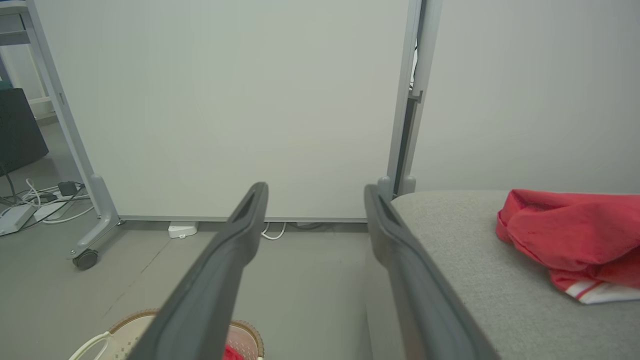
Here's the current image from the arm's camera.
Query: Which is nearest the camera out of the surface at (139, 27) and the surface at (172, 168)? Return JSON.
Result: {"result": "surface at (139, 27)"}
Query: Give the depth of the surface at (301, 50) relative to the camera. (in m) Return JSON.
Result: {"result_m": 0.62}
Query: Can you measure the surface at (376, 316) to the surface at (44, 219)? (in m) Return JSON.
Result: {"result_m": 1.36}
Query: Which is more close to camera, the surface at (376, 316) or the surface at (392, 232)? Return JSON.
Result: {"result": "surface at (392, 232)"}
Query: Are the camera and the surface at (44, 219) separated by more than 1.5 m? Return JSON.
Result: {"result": false}
